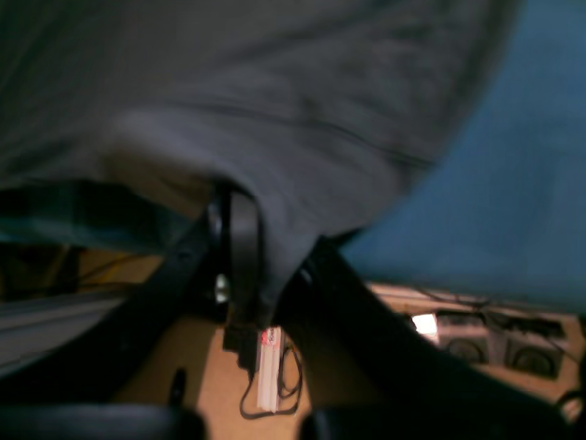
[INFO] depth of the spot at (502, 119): 8 inches
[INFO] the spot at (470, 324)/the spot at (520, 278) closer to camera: the spot at (520, 278)
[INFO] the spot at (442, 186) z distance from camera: 8 inches
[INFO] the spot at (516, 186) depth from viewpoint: 8 inches
